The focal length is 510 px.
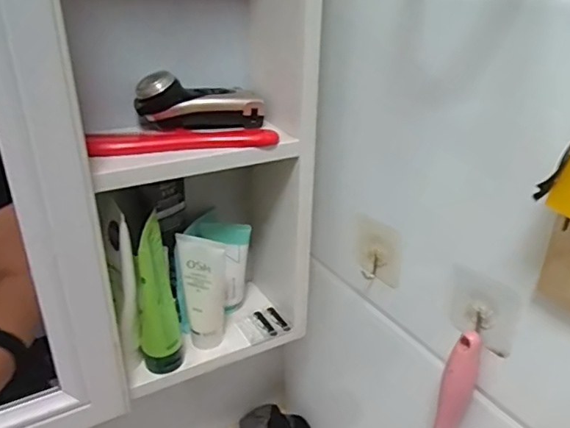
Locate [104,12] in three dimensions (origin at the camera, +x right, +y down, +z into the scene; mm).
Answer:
(-130, -145, 370)

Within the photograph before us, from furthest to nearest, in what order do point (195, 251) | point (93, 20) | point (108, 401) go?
point (195, 251)
point (108, 401)
point (93, 20)

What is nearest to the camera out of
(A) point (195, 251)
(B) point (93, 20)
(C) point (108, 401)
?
(B) point (93, 20)

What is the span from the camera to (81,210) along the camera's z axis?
0.36m

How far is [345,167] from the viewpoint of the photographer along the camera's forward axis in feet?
1.64

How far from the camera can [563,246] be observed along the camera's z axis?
0.31 metres

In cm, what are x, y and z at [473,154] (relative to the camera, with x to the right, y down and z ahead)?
(13.5, -4.3, 36.3)

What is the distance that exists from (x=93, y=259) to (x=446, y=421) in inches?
12.40

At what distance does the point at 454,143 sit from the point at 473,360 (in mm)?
169

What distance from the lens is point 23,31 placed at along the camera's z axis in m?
0.31

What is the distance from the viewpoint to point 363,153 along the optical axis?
47.1 centimetres

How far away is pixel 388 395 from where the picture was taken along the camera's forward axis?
0.77 metres

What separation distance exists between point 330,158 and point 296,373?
36.2cm

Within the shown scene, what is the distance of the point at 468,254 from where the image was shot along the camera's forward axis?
1.279 ft

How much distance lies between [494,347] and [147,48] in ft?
1.24

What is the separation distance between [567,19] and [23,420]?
475 millimetres

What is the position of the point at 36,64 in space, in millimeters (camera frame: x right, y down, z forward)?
(-154, -93, 319)

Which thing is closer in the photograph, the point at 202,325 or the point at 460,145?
the point at 460,145

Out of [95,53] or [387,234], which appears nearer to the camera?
[95,53]

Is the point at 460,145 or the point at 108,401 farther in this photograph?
the point at 108,401

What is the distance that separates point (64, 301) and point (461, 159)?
0.32 metres

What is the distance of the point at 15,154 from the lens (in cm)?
33.7

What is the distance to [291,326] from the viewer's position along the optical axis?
1.777ft
